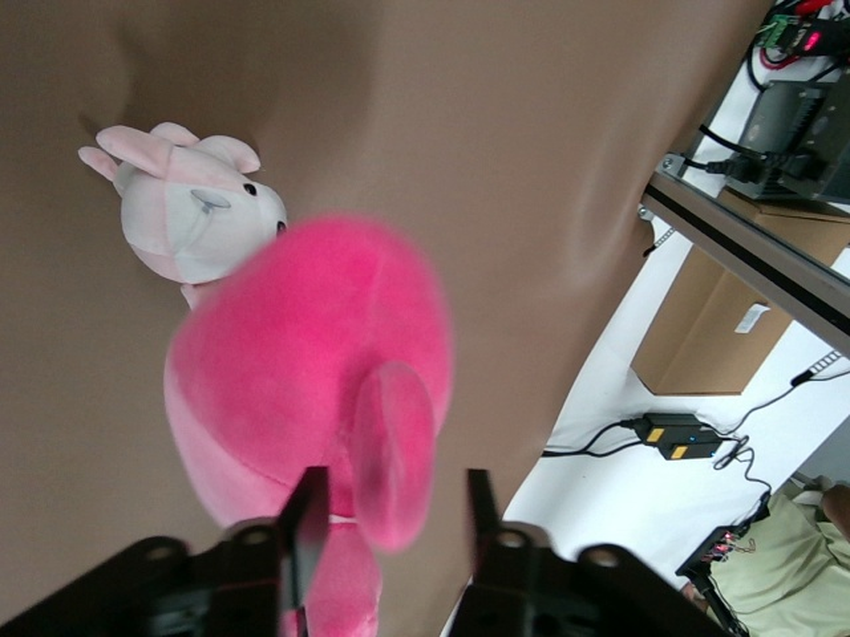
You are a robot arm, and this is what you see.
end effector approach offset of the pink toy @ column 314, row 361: 1.1 inches.
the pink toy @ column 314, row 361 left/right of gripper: Left.
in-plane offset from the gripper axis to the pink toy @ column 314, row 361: Left by 1.3 inches, up by 1.8 inches.
